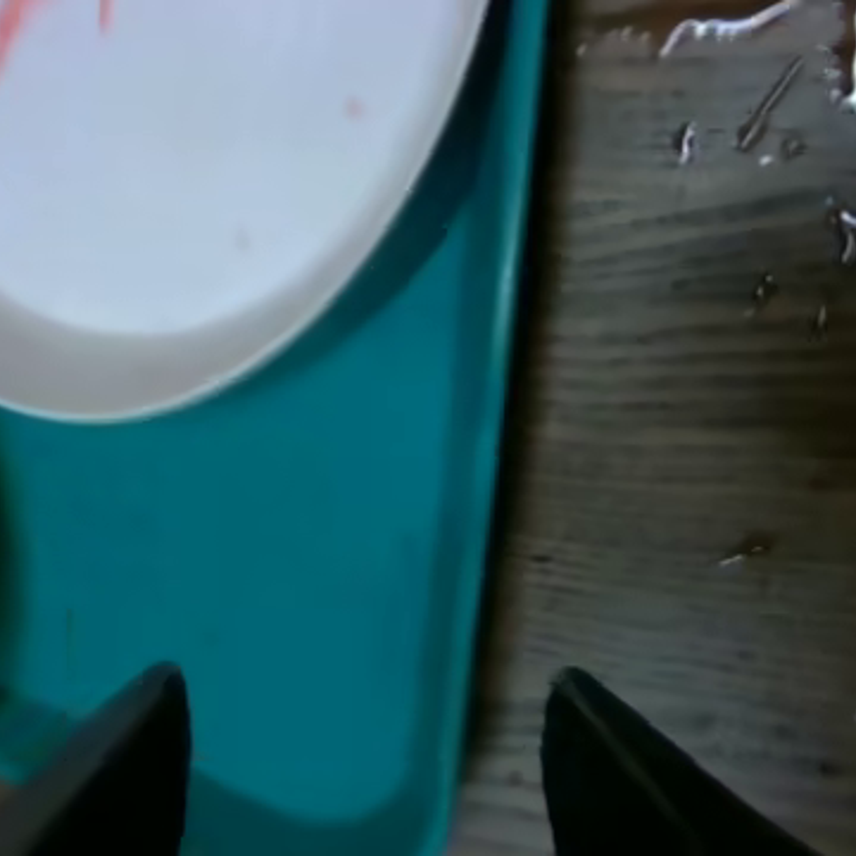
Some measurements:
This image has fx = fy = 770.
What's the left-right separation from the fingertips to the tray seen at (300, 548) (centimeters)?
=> left 1.4
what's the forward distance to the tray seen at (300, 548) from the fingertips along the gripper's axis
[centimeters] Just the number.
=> 6.5
